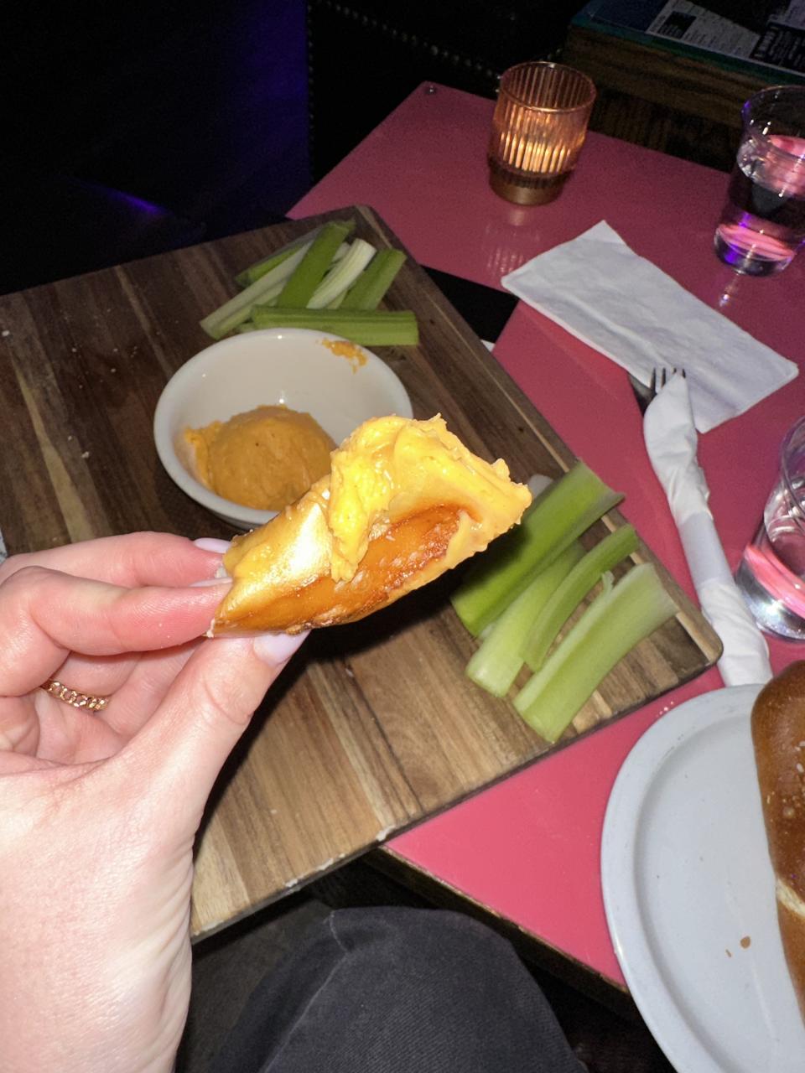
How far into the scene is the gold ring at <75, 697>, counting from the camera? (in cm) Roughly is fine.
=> Roughly 36 cm.
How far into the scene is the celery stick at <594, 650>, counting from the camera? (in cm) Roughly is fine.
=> Roughly 40 cm.
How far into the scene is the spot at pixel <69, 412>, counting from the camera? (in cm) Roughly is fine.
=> Roughly 45 cm.
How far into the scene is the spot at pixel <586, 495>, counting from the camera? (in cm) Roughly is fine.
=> Roughly 43 cm.
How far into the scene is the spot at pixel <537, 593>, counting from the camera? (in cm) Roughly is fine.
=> Roughly 41 cm.
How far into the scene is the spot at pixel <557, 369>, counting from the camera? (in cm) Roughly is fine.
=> Roughly 51 cm.
